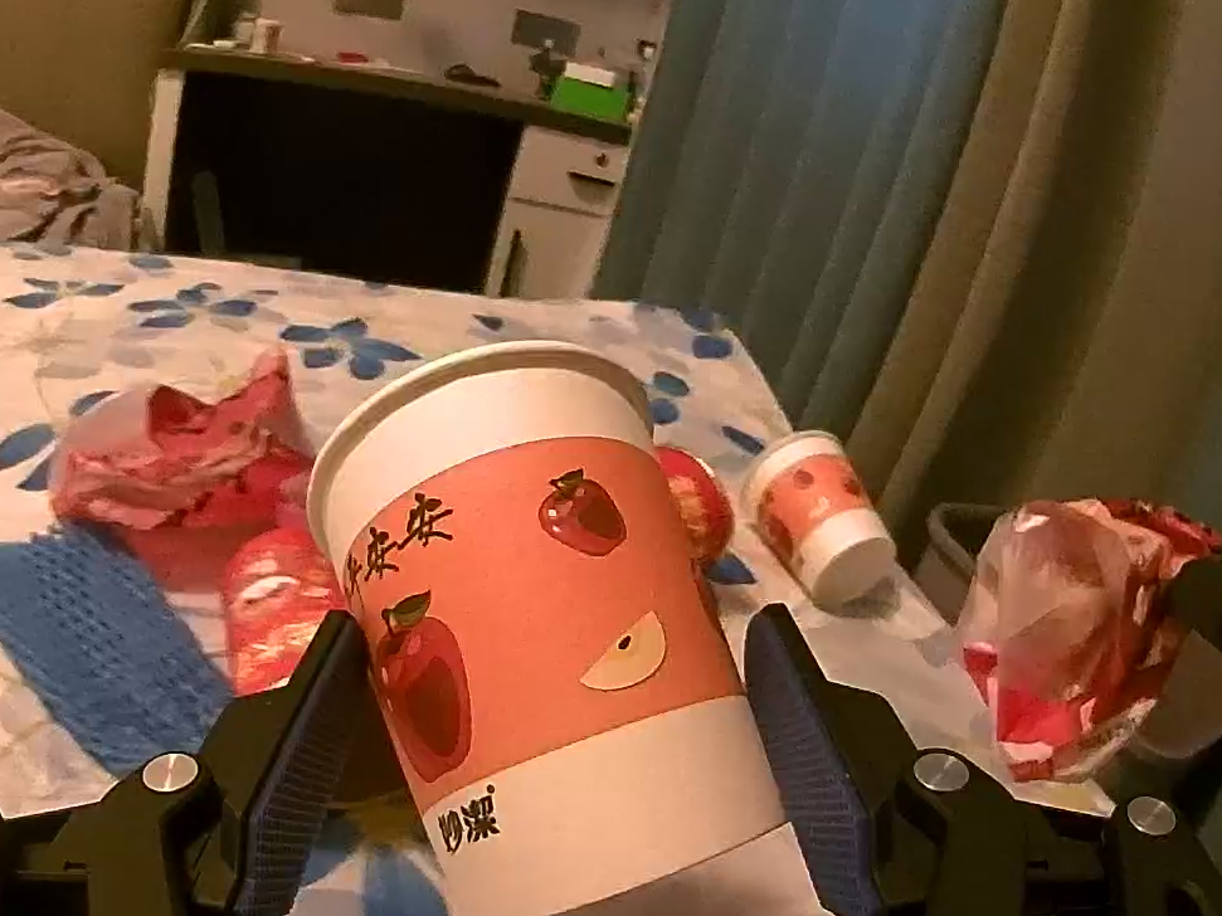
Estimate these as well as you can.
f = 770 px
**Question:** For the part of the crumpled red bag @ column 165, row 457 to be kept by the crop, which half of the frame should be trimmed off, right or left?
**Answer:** Right.

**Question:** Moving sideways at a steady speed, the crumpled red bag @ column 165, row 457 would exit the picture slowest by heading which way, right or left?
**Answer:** Right.

